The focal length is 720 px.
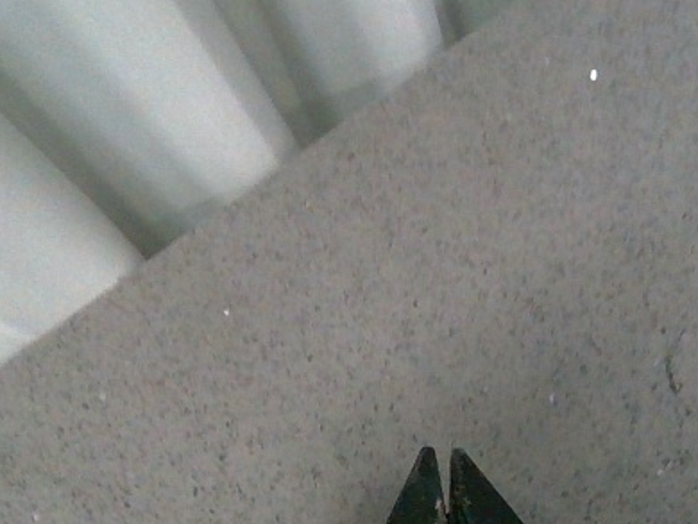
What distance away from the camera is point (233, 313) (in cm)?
36.6

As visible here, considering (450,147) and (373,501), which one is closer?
(373,501)

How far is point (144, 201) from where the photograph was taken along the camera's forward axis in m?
0.419

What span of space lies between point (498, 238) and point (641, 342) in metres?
0.083

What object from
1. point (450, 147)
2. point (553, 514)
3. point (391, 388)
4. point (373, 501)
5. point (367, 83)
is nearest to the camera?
point (553, 514)

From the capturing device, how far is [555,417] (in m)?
0.293

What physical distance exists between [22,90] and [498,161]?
0.232 meters

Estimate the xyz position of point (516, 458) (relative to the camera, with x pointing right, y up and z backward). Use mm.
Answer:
(70, -82, -289)

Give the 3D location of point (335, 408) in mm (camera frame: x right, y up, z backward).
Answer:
(-6, -67, -323)

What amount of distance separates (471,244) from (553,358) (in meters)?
0.071

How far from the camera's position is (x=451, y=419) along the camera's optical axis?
306mm

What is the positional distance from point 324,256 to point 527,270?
0.336 ft

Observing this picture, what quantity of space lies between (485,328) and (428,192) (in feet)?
0.273

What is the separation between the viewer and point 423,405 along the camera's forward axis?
0.313 m

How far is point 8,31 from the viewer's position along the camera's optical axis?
31.8cm

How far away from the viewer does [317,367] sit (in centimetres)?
33.6

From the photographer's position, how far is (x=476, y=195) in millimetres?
359

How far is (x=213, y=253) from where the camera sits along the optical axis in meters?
0.390

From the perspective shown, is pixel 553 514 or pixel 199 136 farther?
pixel 199 136

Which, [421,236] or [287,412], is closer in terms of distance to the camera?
[287,412]

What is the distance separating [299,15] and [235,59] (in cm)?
5.8

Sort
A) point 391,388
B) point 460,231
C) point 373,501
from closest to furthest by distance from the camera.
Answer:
point 373,501, point 391,388, point 460,231

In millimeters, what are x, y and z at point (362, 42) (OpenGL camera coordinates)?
(8, 127, -420)
